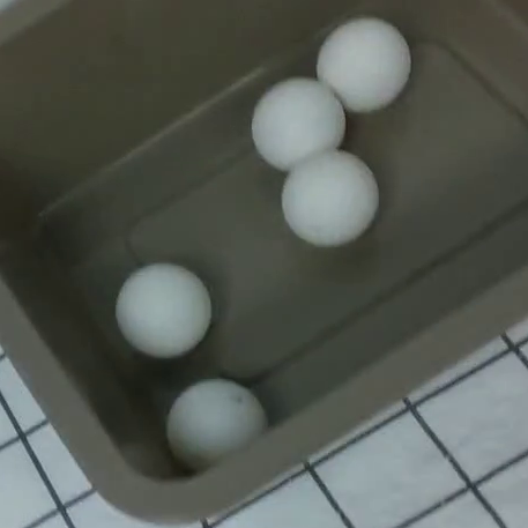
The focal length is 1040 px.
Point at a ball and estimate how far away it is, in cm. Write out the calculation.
Pixel: (299, 119)
Edges: (253, 140), (338, 100)
Size in the image = √((338 - 253)² + (140 - 100)²) = 94 px
Physical size ≈ 3.9 cm
Distance from the camera = focal length · physical size / size in the image = 1040 · 3.9 / 94 = 43.1 cm
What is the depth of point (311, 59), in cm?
48.1
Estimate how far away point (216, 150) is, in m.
0.47
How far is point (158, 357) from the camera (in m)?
0.43
